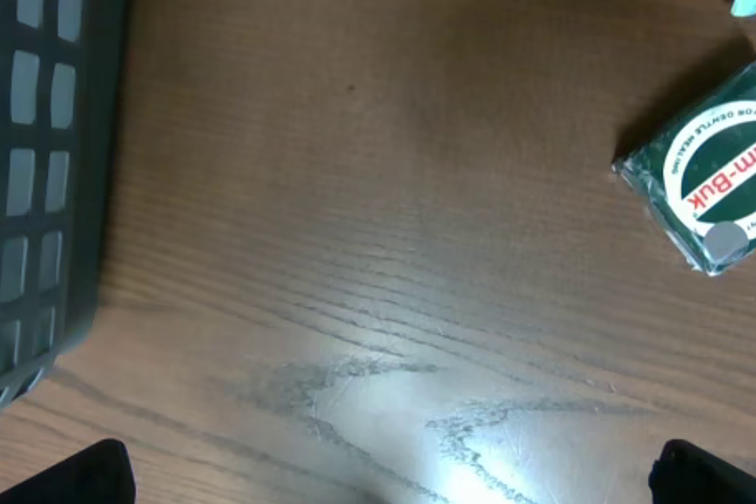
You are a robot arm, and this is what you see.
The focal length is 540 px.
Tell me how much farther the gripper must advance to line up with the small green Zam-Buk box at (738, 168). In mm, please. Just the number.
143
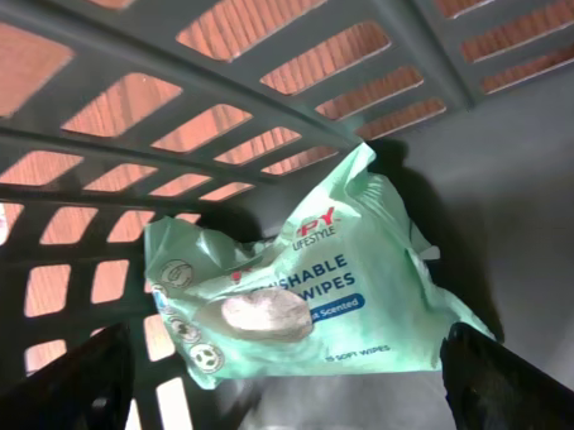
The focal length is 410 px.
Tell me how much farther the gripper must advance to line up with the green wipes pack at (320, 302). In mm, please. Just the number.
28
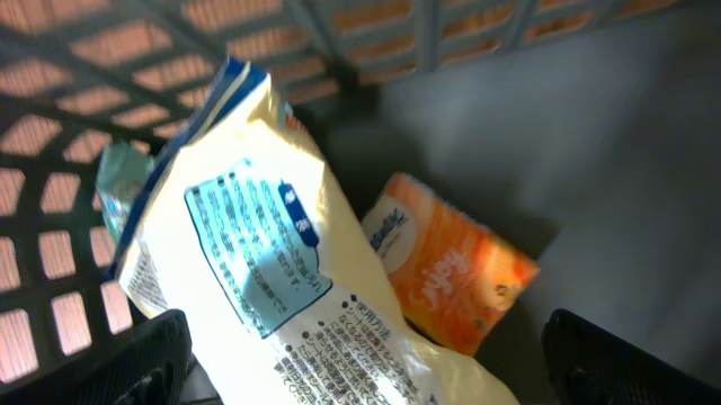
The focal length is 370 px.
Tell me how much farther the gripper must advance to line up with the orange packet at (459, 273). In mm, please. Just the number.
55
